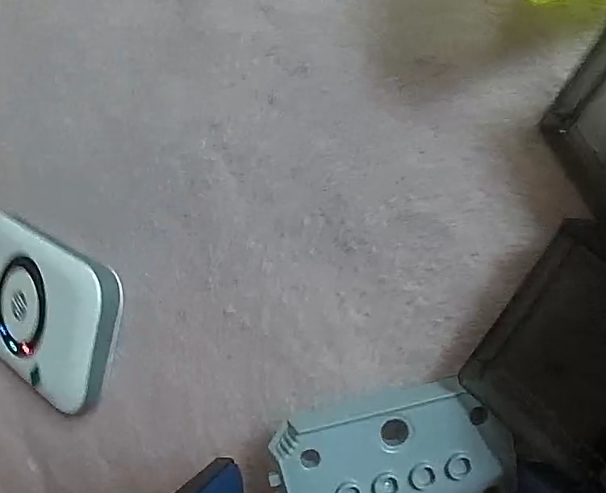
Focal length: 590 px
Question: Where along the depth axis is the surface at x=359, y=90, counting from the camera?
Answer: 17.3 cm

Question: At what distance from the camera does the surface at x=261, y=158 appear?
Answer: 18.8 cm

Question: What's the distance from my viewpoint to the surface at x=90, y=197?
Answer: 22.9 cm

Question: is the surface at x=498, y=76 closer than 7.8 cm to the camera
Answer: no

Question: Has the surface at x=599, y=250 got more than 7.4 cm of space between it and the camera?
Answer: yes

